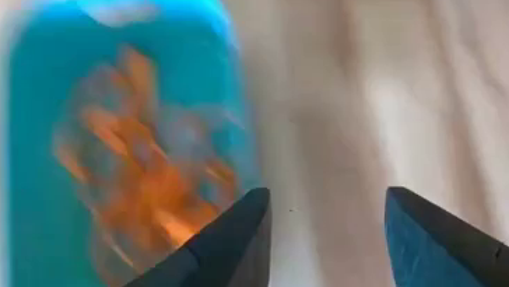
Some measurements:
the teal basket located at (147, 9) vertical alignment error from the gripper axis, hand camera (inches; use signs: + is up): +1.4
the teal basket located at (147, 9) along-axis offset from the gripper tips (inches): 5.0
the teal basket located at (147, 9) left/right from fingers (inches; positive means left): +3.1
